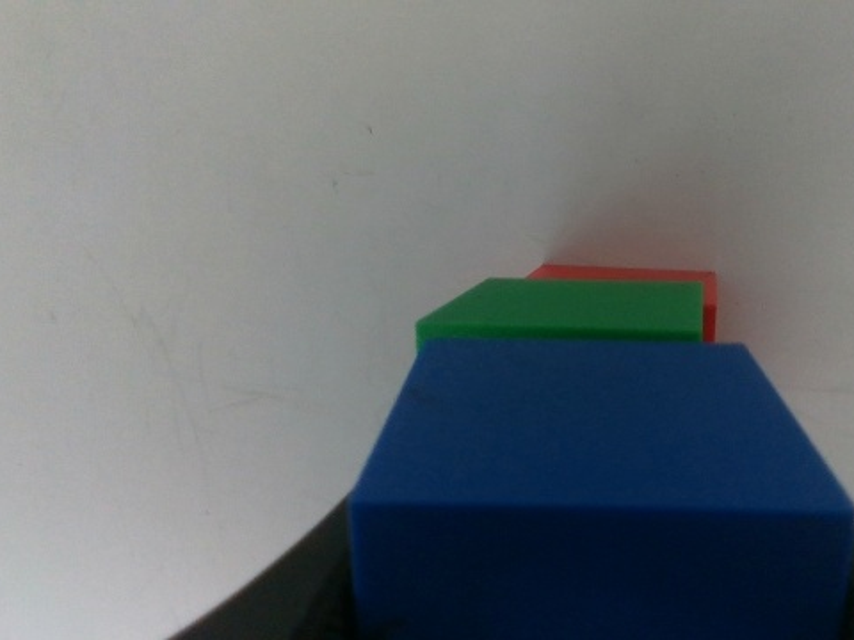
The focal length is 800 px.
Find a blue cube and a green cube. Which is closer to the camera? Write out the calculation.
Blue cube: pixel (604, 479), depth ≈ 9.0 cm
Green cube: pixel (566, 312), depth ≈ 15.8 cm
Comparison: 9.0 < 15.8
Answer: blue cube
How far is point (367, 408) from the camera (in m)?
0.250
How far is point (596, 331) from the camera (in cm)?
14.6
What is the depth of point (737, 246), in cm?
22.3
